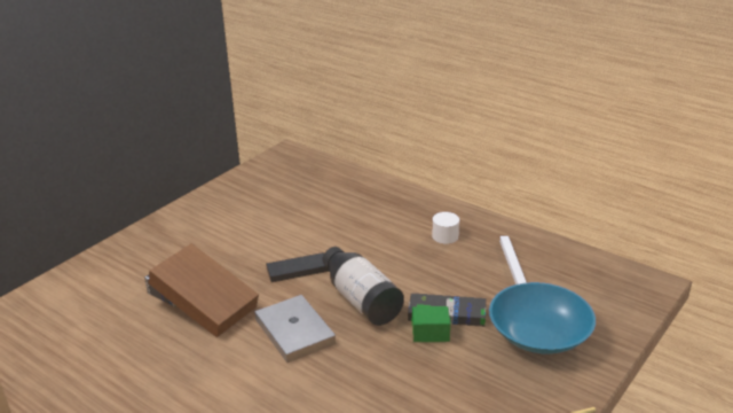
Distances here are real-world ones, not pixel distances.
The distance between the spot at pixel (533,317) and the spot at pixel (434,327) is 0.130 meters.
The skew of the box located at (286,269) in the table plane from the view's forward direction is 74°.
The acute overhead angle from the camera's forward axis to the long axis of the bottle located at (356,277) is 32°.
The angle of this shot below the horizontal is 32°.
